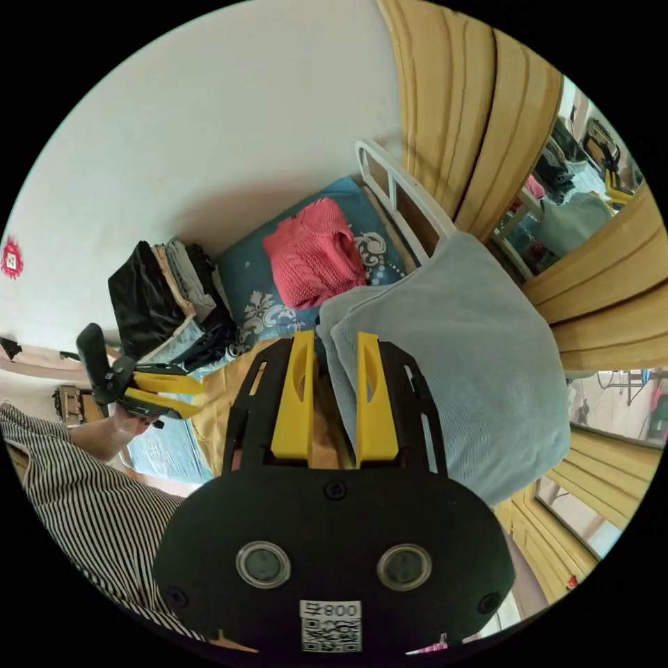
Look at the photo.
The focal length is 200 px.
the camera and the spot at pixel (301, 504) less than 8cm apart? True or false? true
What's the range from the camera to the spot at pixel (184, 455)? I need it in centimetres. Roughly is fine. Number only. 50
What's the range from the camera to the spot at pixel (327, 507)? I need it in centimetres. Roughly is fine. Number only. 4
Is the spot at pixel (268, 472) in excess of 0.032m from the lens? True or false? true
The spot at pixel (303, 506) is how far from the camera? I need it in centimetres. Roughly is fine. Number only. 4
